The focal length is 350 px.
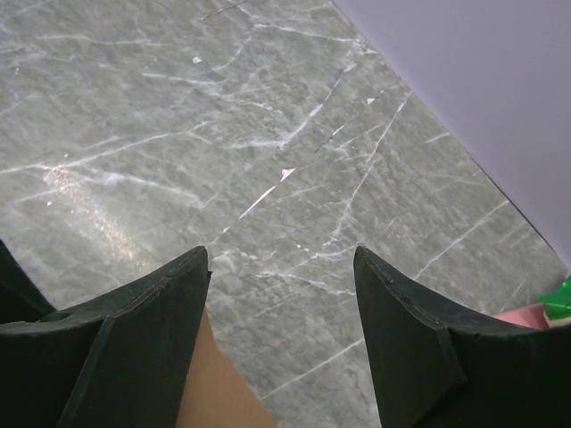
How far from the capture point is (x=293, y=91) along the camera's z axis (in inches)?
18.55

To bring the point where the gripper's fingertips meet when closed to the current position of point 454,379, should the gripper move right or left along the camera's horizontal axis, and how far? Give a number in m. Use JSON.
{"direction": "right", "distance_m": 0.031}

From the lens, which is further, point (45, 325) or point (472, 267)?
point (472, 267)

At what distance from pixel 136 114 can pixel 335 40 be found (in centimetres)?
32.6

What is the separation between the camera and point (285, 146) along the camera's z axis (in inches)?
17.28

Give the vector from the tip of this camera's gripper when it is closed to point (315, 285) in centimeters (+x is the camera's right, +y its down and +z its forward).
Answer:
(3.2, 6.5, 24.6)

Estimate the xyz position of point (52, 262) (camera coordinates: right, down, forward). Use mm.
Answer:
(-211, 44, 305)

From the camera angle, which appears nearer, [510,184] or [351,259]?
[351,259]

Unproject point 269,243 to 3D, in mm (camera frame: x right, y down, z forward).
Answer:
(-25, 35, 390)

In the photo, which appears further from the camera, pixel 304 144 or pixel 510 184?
pixel 510 184

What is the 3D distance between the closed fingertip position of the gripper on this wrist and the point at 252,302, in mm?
228

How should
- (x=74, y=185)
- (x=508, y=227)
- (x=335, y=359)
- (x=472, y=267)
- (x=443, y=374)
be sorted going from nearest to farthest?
(x=443, y=374)
(x=74, y=185)
(x=335, y=359)
(x=472, y=267)
(x=508, y=227)

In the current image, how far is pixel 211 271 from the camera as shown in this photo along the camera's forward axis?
13.90 inches

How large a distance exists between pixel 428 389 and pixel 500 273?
531mm

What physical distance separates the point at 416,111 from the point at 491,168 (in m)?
0.161

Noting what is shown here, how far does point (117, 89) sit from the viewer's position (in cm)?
37.7

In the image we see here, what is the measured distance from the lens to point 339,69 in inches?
20.46

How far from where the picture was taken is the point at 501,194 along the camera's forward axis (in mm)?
576

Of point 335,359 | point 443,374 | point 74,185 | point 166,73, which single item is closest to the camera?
point 443,374

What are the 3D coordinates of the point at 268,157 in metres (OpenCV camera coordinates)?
(-0.029, -0.066, 0.424)

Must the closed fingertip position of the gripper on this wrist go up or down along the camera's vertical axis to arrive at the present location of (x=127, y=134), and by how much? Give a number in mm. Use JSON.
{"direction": "up", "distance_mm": 100}

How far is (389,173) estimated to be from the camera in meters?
0.493

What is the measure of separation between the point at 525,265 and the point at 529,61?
299 mm

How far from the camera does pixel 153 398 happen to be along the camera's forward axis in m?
0.093

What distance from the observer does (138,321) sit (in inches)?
3.28

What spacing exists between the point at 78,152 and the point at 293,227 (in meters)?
0.234
